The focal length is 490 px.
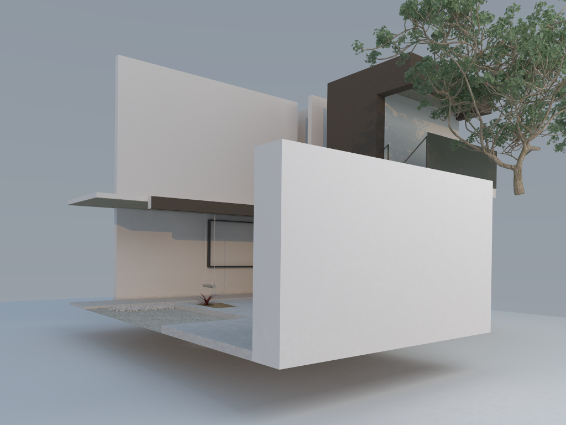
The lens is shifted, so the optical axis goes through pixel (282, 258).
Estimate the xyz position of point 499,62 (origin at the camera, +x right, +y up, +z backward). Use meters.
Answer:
(3.76, 3.40, -8.47)

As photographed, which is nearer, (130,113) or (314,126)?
(130,113)

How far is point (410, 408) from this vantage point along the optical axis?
582 cm

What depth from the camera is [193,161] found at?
1281 cm

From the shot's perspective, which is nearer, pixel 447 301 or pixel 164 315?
pixel 447 301

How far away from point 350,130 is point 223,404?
8.79 meters

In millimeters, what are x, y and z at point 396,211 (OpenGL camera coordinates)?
(1430, 591, -6144)

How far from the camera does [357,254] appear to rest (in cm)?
571

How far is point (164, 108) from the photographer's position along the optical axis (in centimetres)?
1229

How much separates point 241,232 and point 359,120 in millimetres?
4378

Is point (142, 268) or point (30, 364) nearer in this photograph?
point (30, 364)

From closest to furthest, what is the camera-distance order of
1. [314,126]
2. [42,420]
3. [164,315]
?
1. [42,420]
2. [164,315]
3. [314,126]

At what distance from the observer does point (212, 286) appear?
37.0 ft

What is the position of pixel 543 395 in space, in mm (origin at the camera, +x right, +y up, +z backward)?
(3441, -1803, -6443)

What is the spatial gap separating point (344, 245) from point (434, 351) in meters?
4.79

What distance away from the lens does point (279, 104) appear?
1458 cm

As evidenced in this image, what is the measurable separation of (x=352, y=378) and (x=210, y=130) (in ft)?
27.6

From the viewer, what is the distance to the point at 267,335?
516cm

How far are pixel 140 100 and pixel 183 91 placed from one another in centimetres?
123

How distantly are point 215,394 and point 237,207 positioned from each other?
587cm

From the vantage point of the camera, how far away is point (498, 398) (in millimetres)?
6293

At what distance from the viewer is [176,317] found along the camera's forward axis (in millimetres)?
8889

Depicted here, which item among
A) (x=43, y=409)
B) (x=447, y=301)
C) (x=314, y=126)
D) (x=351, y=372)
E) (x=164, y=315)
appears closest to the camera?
(x=43, y=409)
